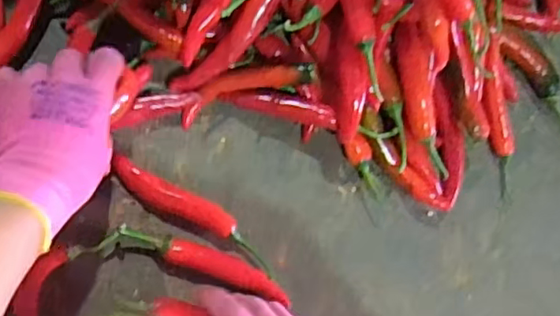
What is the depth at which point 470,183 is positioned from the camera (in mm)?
587

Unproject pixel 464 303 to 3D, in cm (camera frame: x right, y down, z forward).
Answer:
(17.1, 13.8, 57.7)

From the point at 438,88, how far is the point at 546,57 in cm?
12.2

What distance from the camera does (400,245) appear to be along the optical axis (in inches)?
22.25

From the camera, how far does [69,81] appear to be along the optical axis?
0.410 meters

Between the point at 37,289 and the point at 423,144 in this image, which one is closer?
the point at 37,289

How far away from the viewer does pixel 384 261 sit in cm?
55.9

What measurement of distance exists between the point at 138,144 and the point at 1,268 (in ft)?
0.708

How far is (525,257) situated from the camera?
0.602 metres

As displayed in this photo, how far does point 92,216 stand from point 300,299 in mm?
200

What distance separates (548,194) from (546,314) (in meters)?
0.115

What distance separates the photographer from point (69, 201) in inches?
15.12

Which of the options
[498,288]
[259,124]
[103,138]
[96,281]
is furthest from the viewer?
[498,288]

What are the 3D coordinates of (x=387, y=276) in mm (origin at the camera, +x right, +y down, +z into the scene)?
(98, 110, 560)

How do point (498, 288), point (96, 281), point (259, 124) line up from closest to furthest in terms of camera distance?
point (96, 281) < point (259, 124) < point (498, 288)

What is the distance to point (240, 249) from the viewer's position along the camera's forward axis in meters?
0.518

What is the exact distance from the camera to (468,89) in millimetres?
550

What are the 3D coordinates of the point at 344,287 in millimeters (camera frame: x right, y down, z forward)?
(58, 119, 547)

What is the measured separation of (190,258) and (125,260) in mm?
57

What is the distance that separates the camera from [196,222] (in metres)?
0.500

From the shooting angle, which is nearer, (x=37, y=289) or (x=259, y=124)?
(x=37, y=289)

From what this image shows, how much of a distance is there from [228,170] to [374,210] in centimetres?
14.0

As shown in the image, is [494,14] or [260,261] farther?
[494,14]
